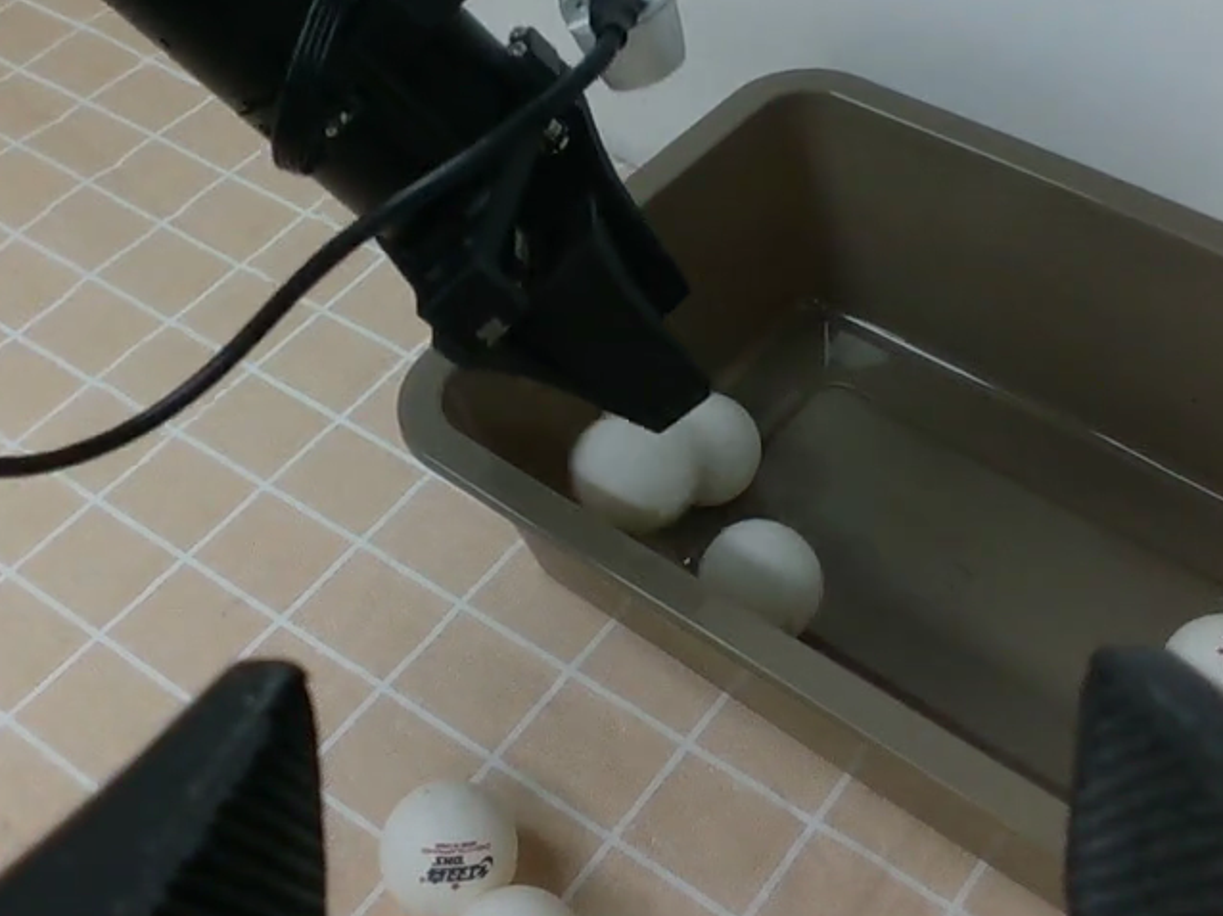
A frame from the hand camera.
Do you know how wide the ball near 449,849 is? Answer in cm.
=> 3.7 centimetres
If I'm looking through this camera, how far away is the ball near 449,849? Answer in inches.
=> 19.3 inches
